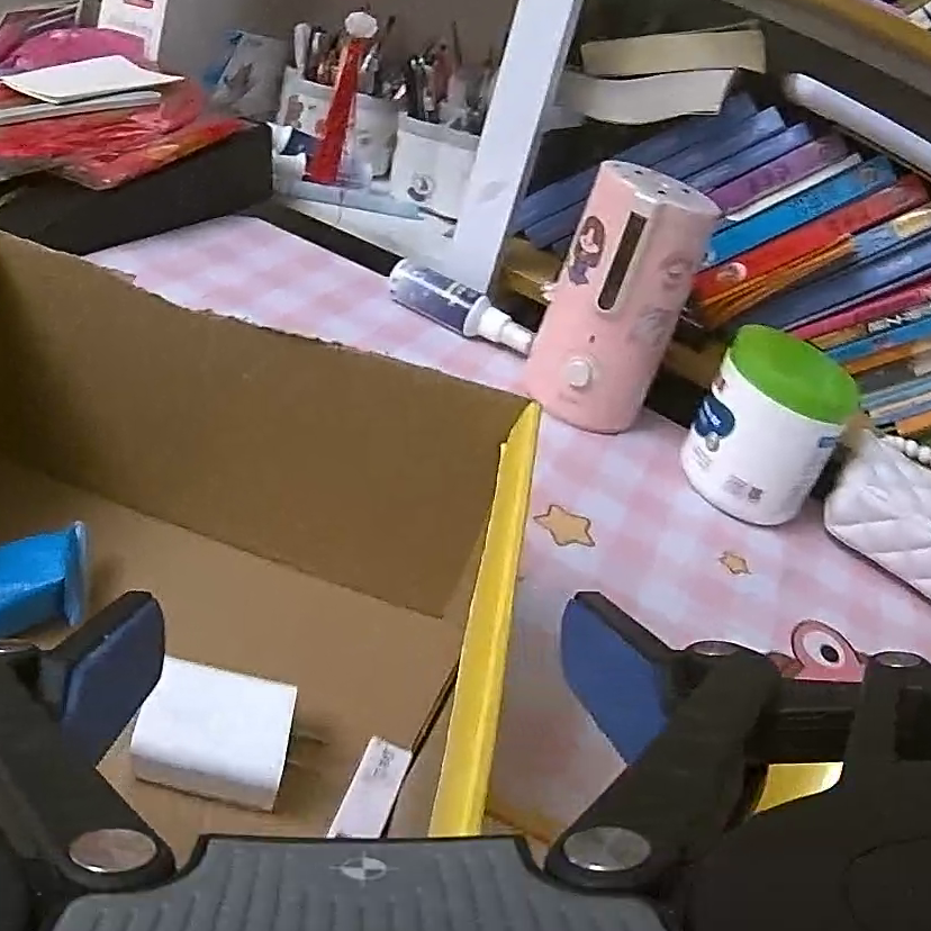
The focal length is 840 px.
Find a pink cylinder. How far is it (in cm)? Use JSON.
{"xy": [641, 240], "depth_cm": 46.1}
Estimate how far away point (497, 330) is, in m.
0.58
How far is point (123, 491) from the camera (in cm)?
36.5
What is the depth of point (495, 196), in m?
0.59
